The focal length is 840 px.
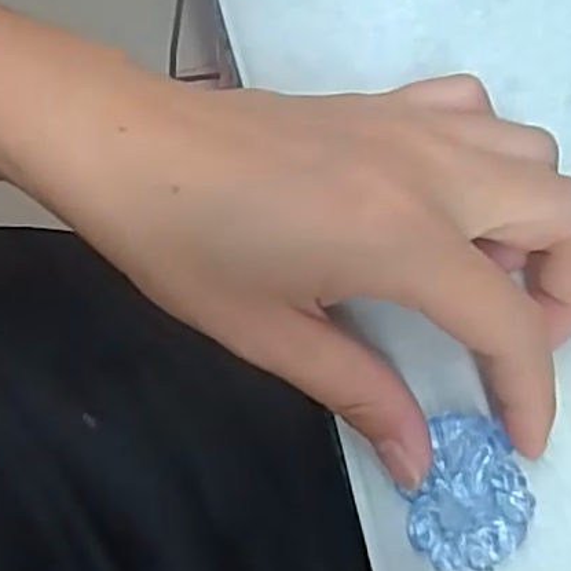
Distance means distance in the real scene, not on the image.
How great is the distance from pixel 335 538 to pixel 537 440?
14.2 cm

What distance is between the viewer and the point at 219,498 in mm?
317

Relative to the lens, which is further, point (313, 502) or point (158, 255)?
point (313, 502)

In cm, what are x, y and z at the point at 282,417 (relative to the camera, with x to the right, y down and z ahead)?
(-0.1, 5.0, 32.4)

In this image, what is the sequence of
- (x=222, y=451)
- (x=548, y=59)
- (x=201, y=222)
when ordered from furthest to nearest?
(x=222, y=451)
(x=548, y=59)
(x=201, y=222)

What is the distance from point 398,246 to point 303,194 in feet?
0.073

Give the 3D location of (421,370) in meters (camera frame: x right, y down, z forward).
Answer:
(0.035, 0.022, 0.214)

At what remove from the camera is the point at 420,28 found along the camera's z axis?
23.0cm

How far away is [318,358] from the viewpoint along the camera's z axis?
7.50 inches

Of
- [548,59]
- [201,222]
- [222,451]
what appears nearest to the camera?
[201,222]

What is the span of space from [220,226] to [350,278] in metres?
0.029

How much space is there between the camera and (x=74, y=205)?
0.186 metres

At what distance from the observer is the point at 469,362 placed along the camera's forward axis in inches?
8.37

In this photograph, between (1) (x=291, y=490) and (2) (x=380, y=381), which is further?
(1) (x=291, y=490)

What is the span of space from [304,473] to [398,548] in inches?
4.50

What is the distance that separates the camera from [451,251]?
16.9 centimetres

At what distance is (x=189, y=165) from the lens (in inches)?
6.99

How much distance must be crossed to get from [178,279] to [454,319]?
60 mm

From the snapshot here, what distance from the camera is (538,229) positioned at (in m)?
0.184

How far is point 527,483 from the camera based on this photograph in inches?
8.11

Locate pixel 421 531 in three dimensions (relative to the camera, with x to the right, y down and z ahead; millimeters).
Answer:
(33, 60, 207)

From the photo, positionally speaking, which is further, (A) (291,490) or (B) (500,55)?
(A) (291,490)

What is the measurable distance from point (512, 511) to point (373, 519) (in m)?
0.034
